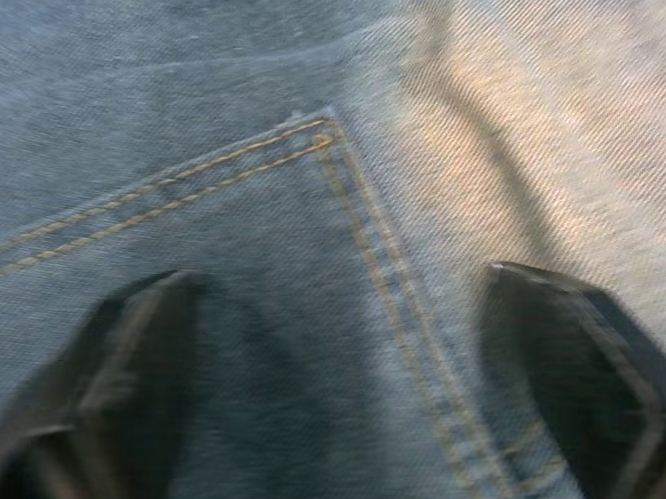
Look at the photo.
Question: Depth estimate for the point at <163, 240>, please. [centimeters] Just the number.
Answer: 10.5

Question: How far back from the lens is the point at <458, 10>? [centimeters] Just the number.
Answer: 11.6

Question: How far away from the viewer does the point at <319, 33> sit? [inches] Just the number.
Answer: 4.6

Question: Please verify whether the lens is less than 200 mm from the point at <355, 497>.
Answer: yep

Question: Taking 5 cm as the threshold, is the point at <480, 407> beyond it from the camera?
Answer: yep

